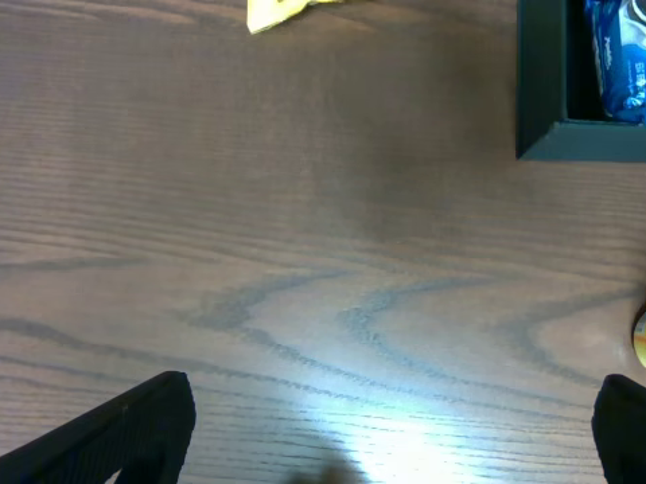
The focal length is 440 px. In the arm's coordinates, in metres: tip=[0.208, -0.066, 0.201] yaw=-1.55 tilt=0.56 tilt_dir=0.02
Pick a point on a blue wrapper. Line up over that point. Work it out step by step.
Blue wrapper: pixel (642, 28)
Spot straight below the gripper: (387, 321)
Error right in the picture ≈ 0.129 m
Error up in the picture ≈ 0.155 m
Picture right, in the arm's axes = (cos(yaw), sin(yaw)) = (cos(-1.55), sin(-1.55)) = (0.021, -1.000)
Picture up, in the arm's axes = (-sin(yaw), cos(yaw)) = (1.000, 0.021)
Move = error right · picture right + error up · picture up = 0.129 · (0.021, -1.000) + 0.155 · (1.000, 0.021) = (0.158, -0.126) m
New position = tip + move = (0.208, -0.066) + (0.158, -0.126) = (0.366, -0.192) m
Distance to move = √(0.158² + (-0.126)²) = 0.202 m
Lined up before the move (within 0.02 m)? 0.202 ≥ 0.02, so no
